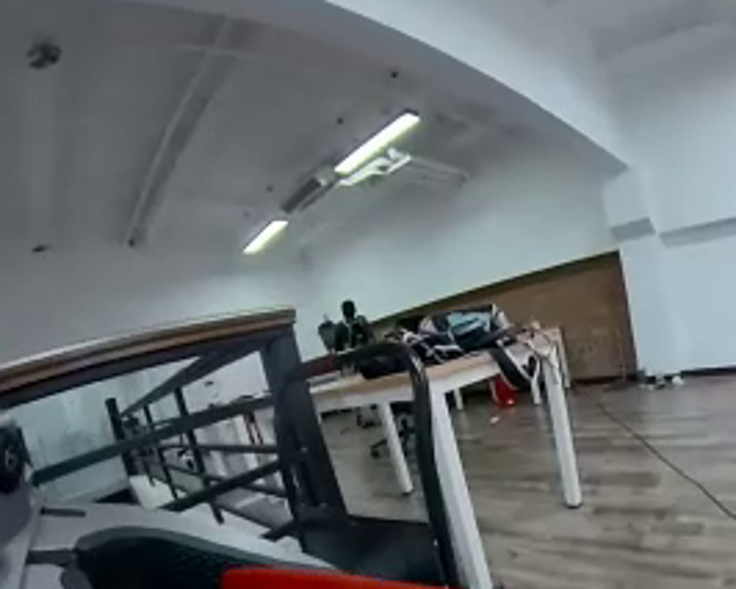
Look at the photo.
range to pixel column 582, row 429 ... 8.3 feet.
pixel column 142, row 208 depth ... 18.1 feet.
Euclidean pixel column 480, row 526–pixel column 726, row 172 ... 12.1 feet.
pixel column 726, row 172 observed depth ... 9.6 feet.
